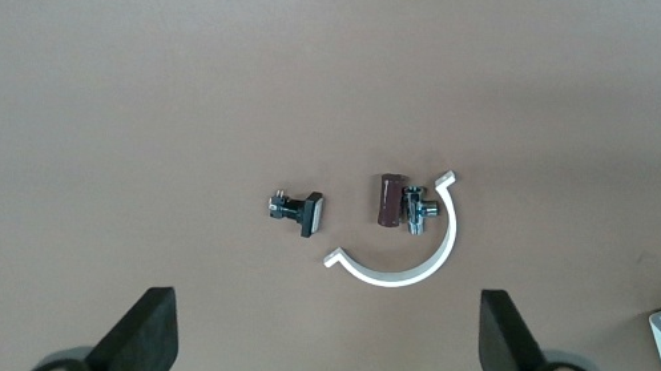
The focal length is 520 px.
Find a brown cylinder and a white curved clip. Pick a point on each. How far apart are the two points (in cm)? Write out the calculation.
Brown cylinder: at (393, 184), depth ≈ 63.0 cm
White curved clip: at (381, 278), depth ≈ 66.4 cm
Difference in the image plane ≈ 12.7 cm
Depth difference = 66.4 − 63.0 = 3.4 cm
Straight-line distance = √(difference in the image plane² + depth difference²) = √(12.7² + 3.4²) = 13.1 cm
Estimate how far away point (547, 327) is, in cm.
67.9
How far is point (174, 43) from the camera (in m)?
0.633
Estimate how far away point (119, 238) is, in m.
0.687
